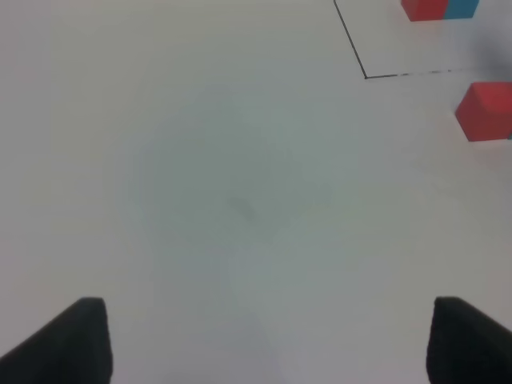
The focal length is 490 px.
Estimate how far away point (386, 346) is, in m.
0.355
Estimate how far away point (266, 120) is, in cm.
49.5
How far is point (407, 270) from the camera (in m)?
0.392
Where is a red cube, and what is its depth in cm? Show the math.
Position in the image: (486, 110)
Edges: (483, 82), (483, 140)
Span in pixels = 140 - 82 = 58 px
True span ≈ 5.6 cm
Depth = focal length × true span / span in pixels = 490 × 5.6 / 58 = 47.3 cm
